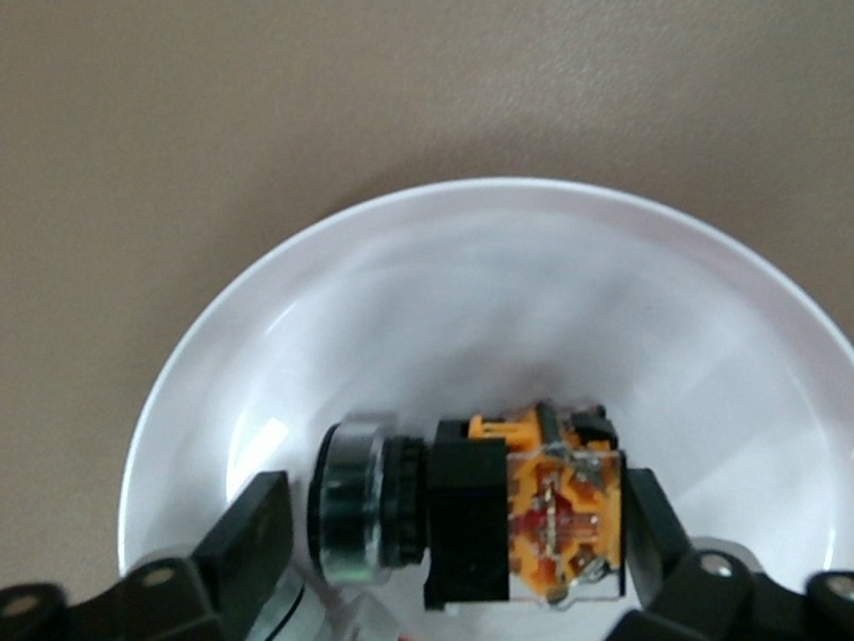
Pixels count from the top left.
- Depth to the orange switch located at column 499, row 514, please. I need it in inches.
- Around 5.2 inches.
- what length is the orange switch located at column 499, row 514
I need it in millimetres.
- Roughly 68 millimetres at its longest.
